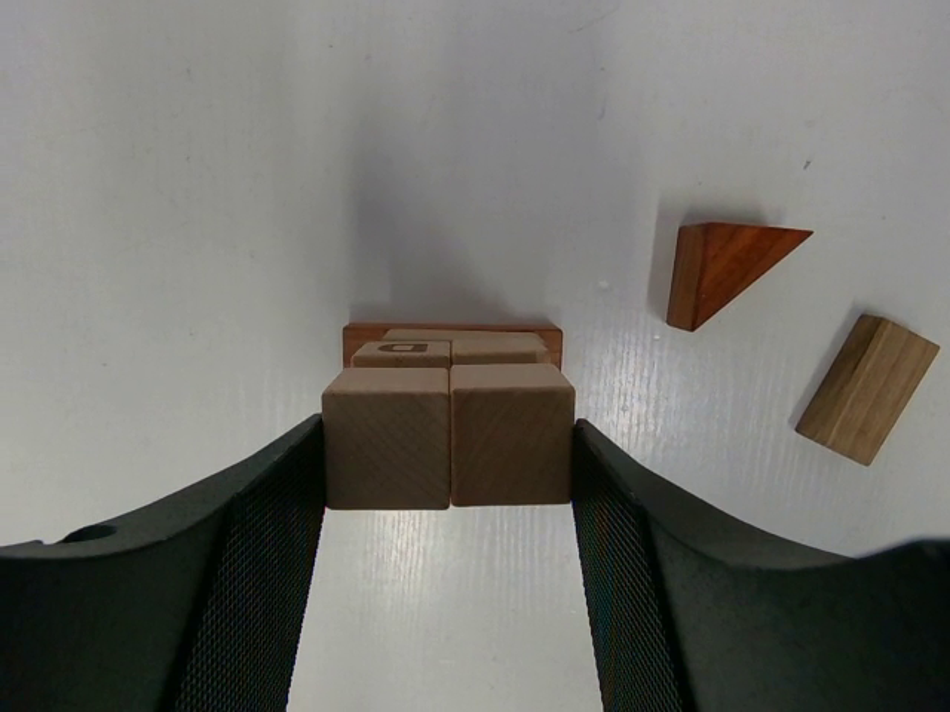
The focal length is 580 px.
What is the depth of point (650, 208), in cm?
24.3
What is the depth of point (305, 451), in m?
0.123
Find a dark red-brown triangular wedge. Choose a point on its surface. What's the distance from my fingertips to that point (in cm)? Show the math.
Where the fingertips would meet: pixel (449, 429), depth ≈ 14.9 cm
Dark red-brown triangular wedge: pixel (720, 255), depth ≈ 21.9 cm
Forward = object depth - fingertip depth = 21.9 - 14.9 = 7.0 cm
Right of the fingertips ≈ 10.0 cm
Down from the fingertips ≈ -5.7 cm
Total distance = √(forward² + right² + down²) = √(7.0² + 10.0² + (-5.7)²) = 13.5 cm
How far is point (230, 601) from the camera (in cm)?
8.7
